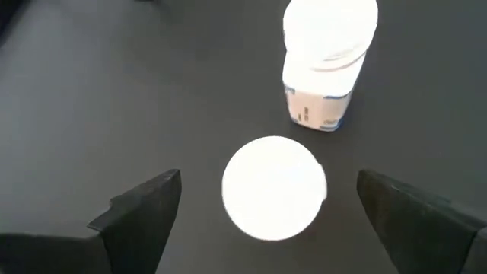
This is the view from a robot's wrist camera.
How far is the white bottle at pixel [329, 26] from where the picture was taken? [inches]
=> 4.0 in
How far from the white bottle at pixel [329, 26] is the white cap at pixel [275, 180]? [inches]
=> 2.7 in
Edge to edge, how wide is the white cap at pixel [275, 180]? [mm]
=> 45 mm
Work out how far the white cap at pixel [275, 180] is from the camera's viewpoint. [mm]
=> 108 mm
